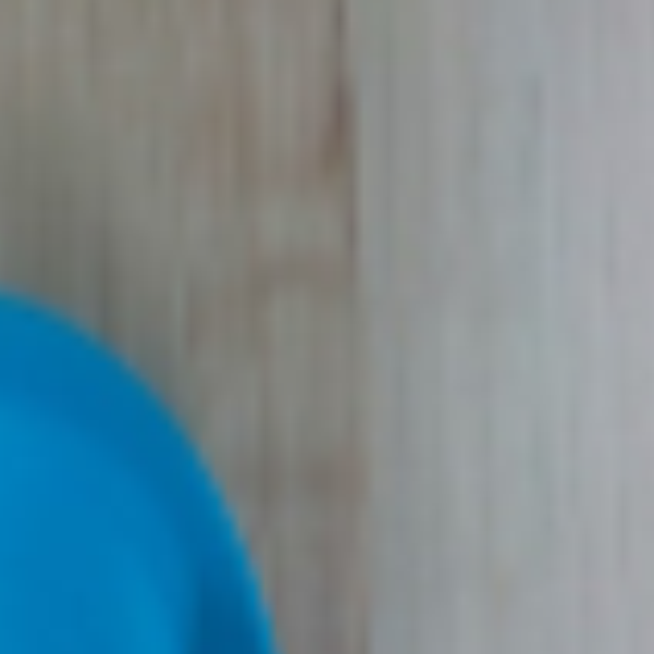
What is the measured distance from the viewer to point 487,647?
0.31m

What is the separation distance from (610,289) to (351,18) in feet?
0.22

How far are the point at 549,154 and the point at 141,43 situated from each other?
0.281 feet

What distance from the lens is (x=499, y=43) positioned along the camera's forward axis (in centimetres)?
31.5

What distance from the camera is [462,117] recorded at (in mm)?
315

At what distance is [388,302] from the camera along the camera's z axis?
12.36 inches

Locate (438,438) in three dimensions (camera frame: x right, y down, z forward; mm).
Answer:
(23, 17, 313)

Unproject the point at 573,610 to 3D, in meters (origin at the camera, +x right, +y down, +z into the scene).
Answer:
(0.050, 0.043, 0.312)

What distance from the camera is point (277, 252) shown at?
12.38 inches

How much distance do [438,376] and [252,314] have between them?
0.04 meters

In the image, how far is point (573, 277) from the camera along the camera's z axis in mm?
313

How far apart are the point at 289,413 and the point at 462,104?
59 mm

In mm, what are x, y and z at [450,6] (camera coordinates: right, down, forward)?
(25, -49, 315)

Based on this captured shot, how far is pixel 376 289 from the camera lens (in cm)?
31.4

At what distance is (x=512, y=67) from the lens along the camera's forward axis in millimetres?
315

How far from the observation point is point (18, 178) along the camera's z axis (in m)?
0.32

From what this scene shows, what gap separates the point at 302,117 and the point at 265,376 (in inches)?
1.61

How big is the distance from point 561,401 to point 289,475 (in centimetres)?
5.6
